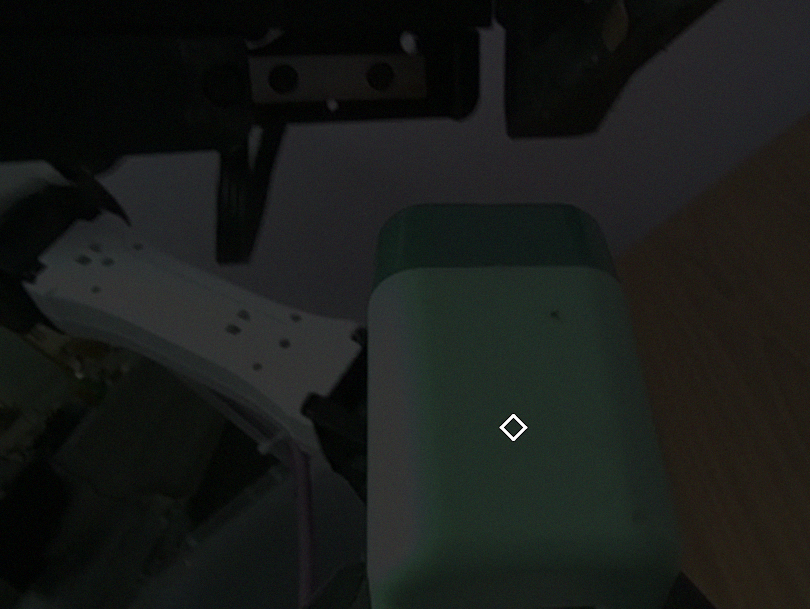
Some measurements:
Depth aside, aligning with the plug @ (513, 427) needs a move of 0cm right and 4cm up.
